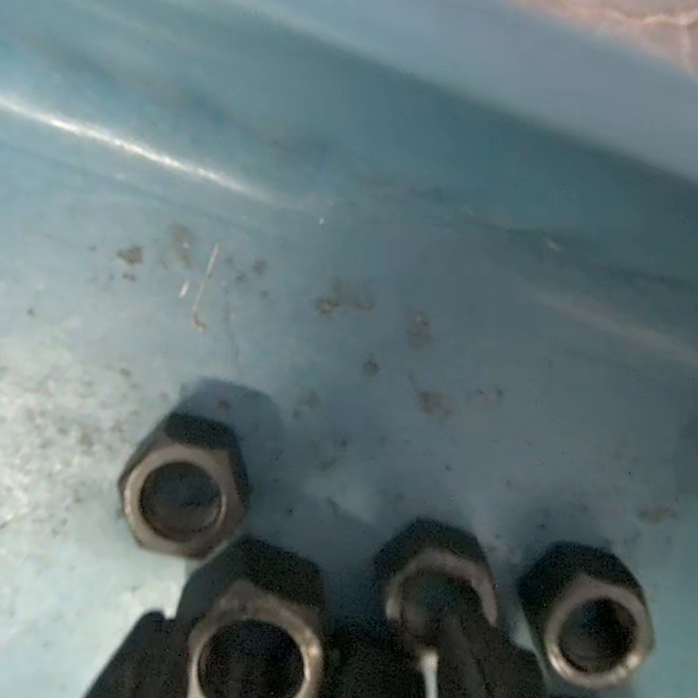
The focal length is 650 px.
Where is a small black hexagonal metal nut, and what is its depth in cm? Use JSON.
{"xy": [582, 596], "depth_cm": 10.2}
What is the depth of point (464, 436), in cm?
10.4
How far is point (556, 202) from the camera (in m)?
0.099
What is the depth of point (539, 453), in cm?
10.6
